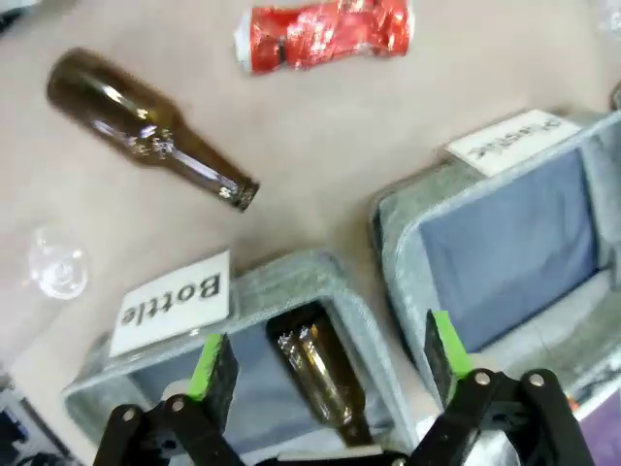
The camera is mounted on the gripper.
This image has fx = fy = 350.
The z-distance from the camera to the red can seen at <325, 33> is 21.3 centimeters.
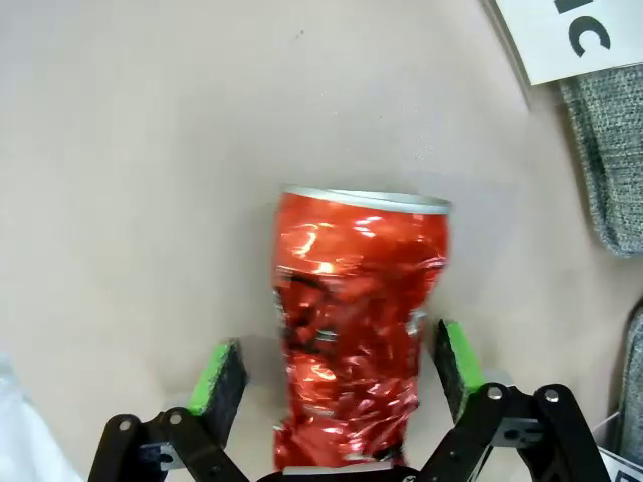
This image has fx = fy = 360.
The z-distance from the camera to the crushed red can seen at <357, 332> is 9.7 centimeters.
